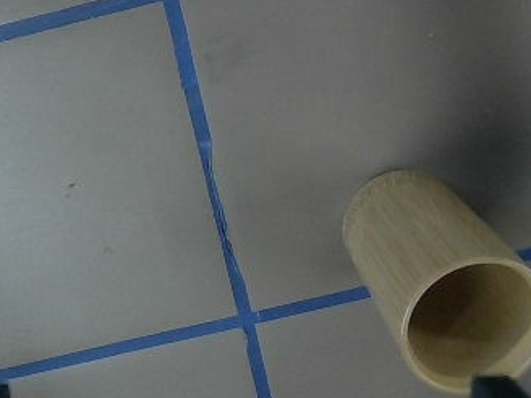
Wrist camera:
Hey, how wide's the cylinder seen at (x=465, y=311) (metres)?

I'd put it at 0.087 m.

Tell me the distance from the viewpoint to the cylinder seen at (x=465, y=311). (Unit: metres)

That's 0.465 m.

